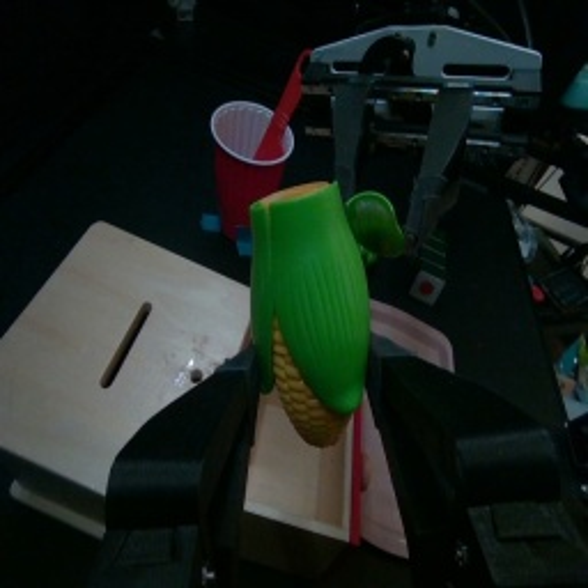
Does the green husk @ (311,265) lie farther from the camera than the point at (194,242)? Nope
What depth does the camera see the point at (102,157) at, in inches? It's about 18.8 inches away.
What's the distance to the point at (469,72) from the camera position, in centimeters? 20.3 centimeters, roughly.
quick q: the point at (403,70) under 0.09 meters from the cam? Nope
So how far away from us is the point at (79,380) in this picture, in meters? That's 0.223 meters.
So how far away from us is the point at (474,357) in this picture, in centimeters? Looks like 45.0 centimeters.
